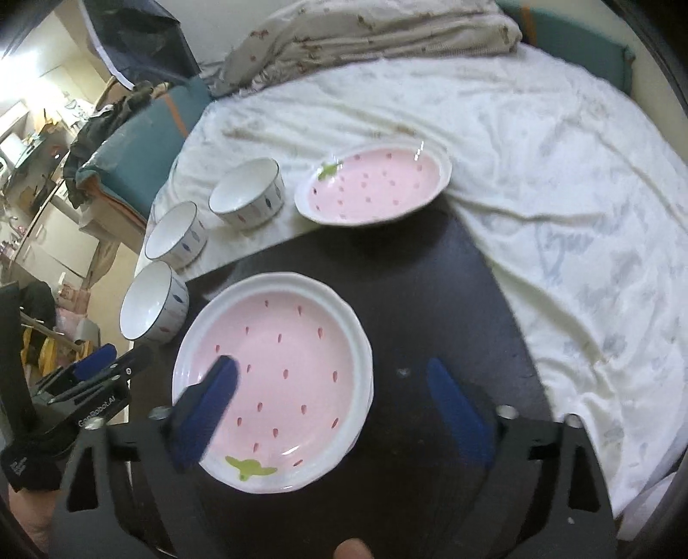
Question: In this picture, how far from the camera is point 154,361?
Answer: ~29.3 centimetres

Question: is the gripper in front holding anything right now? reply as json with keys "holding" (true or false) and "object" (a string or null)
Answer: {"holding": false, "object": null}

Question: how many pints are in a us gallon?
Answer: there are 8 pints in a us gallon.

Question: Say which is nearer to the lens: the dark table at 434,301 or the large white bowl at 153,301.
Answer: the dark table

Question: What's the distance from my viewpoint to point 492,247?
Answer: ~22.5 centimetres

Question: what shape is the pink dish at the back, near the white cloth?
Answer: oval with a wavy rim

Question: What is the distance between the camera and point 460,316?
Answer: ~21.0 centimetres

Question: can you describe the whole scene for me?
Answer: a gripper with blue pads is open over a dark surface with pink, strawberry-patterned dishes and some small white bowls. a rumpled white sheet spreads out behind them, with teal padded pieces at its edges. off to the left there's a cluttered room and another gripper.

